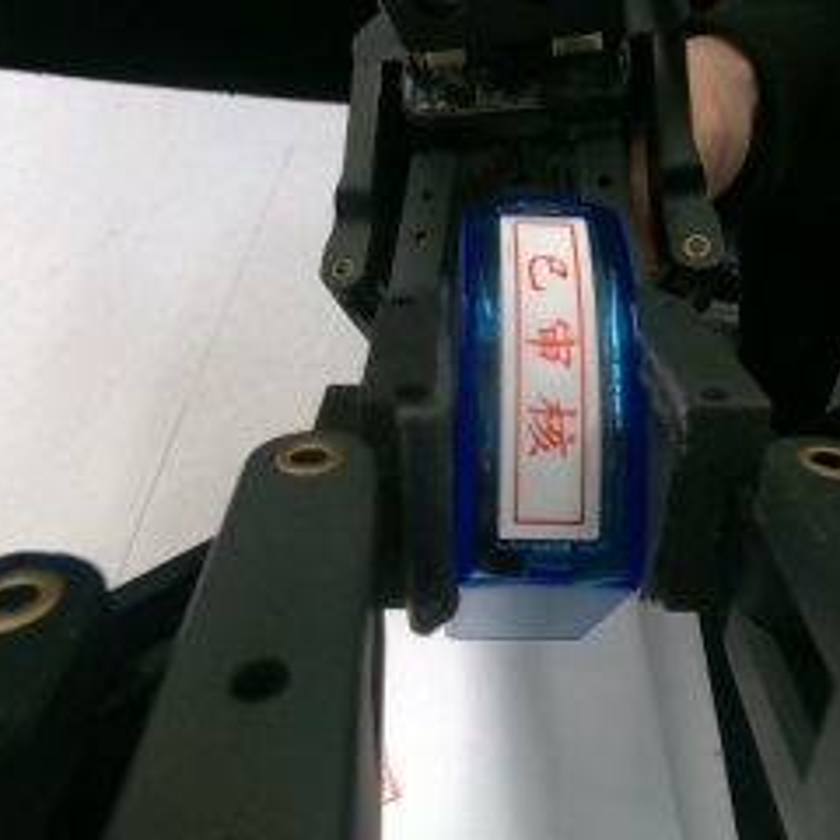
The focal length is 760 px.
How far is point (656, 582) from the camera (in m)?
0.094
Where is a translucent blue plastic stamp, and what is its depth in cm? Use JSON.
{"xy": [551, 428], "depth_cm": 9.8}
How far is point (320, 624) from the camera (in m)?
0.058
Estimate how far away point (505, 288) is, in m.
0.105
